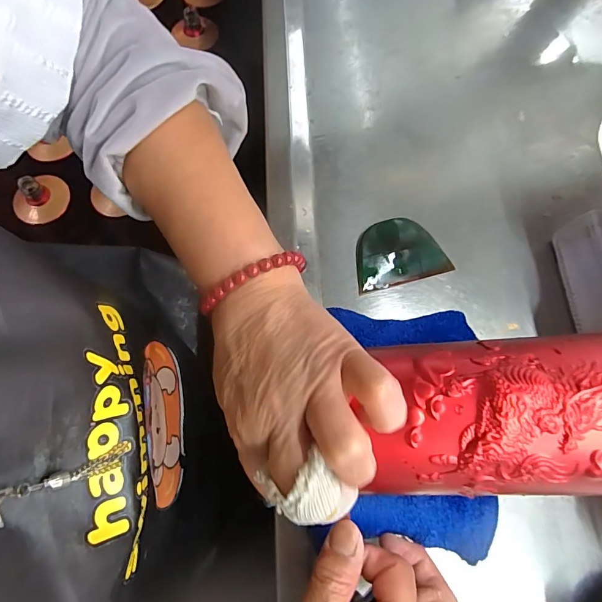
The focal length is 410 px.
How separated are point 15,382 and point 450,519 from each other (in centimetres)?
25.4

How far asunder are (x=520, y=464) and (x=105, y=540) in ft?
0.652

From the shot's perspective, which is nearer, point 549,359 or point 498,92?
point 549,359

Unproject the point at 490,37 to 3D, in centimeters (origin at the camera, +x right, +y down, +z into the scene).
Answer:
(26.5, -37.5, 61.6)

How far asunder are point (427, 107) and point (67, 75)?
0.633m

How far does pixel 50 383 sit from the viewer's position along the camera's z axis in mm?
167

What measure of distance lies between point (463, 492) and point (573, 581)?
0.175 meters

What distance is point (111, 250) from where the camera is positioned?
41.8cm

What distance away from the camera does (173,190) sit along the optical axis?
0.228 meters

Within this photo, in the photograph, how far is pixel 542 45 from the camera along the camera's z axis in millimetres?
594

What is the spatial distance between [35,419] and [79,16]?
0.695ft

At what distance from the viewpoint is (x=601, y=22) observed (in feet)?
1.733

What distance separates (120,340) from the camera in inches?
9.07

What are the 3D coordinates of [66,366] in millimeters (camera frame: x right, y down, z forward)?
(-110, 31, 178)

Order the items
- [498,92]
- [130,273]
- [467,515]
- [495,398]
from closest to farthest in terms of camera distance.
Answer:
1. [495,398]
2. [467,515]
3. [130,273]
4. [498,92]

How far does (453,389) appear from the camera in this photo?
208 millimetres

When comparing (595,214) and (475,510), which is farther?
(595,214)

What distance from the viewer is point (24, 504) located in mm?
160

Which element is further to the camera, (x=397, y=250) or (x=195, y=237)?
(x=397, y=250)

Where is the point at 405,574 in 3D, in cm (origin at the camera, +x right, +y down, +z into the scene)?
(5.4, 14.4, 21.7)

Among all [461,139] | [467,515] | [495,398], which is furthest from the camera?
[461,139]

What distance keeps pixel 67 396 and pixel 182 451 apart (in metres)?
0.181

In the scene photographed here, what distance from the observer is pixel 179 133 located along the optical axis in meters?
0.229
